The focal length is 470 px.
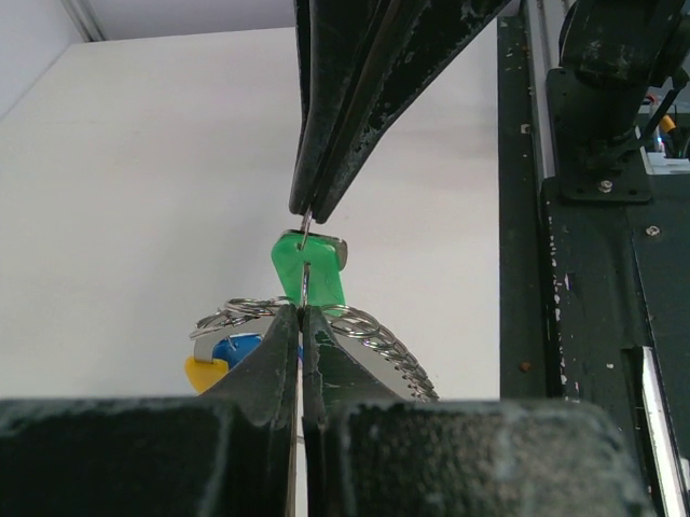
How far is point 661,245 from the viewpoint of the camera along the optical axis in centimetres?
38.5

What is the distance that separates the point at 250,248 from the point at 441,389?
8.55 inches

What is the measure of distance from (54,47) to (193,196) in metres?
0.500

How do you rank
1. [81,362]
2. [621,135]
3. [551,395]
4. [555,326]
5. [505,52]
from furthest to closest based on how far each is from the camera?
[505,52]
[621,135]
[81,362]
[555,326]
[551,395]

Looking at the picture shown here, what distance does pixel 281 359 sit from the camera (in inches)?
3.84

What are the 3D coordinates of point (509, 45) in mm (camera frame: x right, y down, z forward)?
(204, -267, 600)

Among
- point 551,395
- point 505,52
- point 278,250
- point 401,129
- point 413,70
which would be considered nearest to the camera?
point 413,70

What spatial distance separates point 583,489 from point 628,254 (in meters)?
0.413

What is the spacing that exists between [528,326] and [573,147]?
0.617ft

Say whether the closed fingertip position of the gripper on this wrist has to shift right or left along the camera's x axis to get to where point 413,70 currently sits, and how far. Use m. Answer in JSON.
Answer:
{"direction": "right", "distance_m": 0.030}

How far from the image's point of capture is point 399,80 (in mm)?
108

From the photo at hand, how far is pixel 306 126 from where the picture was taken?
0.397 feet

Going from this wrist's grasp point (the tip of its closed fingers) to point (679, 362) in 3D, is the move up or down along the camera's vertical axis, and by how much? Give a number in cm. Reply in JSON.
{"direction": "down", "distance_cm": 5.2}

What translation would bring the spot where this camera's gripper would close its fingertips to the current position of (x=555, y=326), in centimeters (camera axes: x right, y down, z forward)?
(17.0, 3.3, 21.0)

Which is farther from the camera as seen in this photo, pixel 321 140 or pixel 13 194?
pixel 13 194

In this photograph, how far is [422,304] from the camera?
385 millimetres

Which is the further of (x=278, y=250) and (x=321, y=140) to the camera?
(x=278, y=250)

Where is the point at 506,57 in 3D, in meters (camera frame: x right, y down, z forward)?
(0.196, -0.246, 0.586)

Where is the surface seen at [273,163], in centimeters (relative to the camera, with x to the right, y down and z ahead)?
(-8.1, -10.6, 51.4)

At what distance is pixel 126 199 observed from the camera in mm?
510

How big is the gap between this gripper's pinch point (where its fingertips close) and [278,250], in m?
0.023

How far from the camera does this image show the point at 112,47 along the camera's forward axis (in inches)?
29.35

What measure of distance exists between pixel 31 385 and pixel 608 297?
1.569ft

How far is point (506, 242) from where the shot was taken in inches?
16.63

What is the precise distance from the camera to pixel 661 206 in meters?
0.408

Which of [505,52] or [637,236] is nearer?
[637,236]

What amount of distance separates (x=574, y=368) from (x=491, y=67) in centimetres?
38.3
